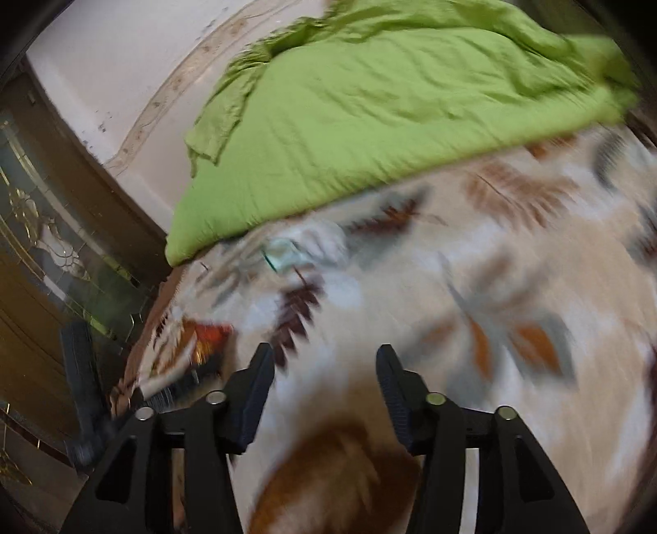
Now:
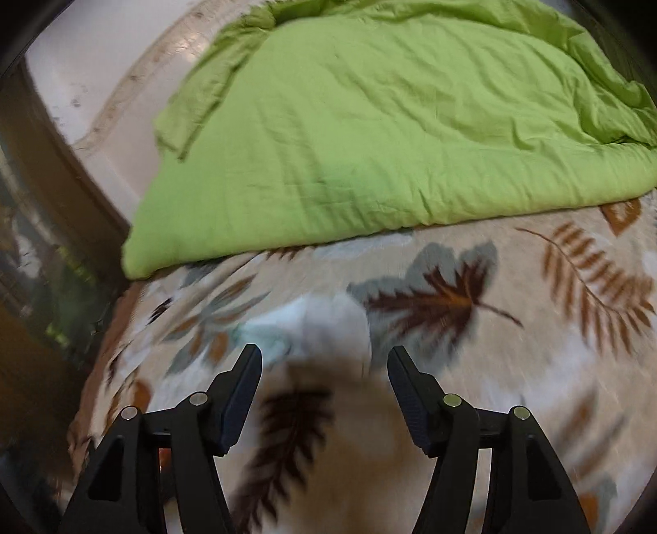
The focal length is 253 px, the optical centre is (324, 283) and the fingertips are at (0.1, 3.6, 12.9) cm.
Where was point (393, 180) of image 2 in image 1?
[359, 157]
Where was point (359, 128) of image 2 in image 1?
[336, 128]
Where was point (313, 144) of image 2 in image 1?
[306, 142]
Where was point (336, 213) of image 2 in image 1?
[326, 184]
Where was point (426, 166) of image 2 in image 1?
[380, 145]
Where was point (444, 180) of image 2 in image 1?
[392, 152]
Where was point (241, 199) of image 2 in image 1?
[262, 184]
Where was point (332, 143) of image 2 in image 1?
[319, 140]
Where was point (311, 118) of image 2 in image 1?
[303, 126]
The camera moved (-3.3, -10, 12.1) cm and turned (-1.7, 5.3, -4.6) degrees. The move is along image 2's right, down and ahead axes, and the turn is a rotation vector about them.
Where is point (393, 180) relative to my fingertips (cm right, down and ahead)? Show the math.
In image 1: (359, 157)
Lens distortion: small
Without the rotation = (359, 157) rotated by (1.7, -5.3, 4.6) degrees = (346, 151)
Disparity in x = 346 − 393 = -47 px
Pixels from centre = 346 − 324 = 22 px
Depth = (focal length × move right − pixels from centre × move ahead) ÷ disparity = (253 × (-3.3) − 22 × 12.1) ÷ (-47) = (-834.9 − 266.2) ÷ (-47) = -1101.1 ÷ (-47) = 23.4 cm
Right of the camera ≈ 7.0 cm
Down from the camera ≈ -10.5 cm
From the fingertips = (right, down, depth) − fingertips = (7.0, -10.5, 23.4) − (0.1, 3.6, 12.9) = (6.9, -14.1, 10.5) cm
Is that point where the fingertips would close? no
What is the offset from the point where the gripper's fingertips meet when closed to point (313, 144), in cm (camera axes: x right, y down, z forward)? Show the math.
In image 1: (306, 142)
Lens distortion: noticeable, but triangulation still works here
Without the rotation = (306, 142) rotated by (1.7, -5.3, 4.6) degrees = (294, 129)
Disparity in x = 294 − 313 = -19 px
Pixels from centre = 294 − 324 = -30 px
Depth = (focal length × move right − pixels from centre × move ahead) ÷ disparity = (253 × (-3.3) − (-30) × 12.1) ÷ (-19) = (-834.9 − (-363)) ÷ (-19) = -471.9 ÷ (-19) = 24.8 cm
Right of the camera ≈ -1.1 cm
Down from the camera ≈ -15.4 cm
From the fingertips = (right, down, depth) − fingertips = (-1.1, -15.4, 24.8) − (0.1, 3.6, 12.9) = (-1.2, -19.0, 11.9) cm
Is that point where the fingertips would close? no
